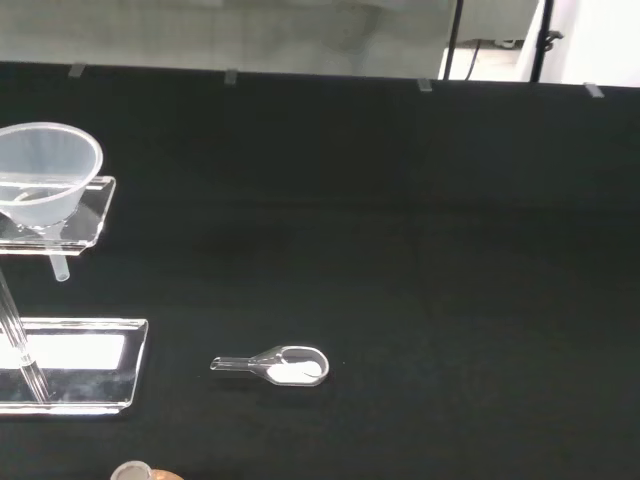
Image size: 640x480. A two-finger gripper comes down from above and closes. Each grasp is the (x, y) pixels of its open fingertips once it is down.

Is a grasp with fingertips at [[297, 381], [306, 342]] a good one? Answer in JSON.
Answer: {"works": true}

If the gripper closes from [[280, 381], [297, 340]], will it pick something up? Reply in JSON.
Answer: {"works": true}

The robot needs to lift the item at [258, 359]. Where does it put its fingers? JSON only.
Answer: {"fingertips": [[287, 377], [297, 344]]}

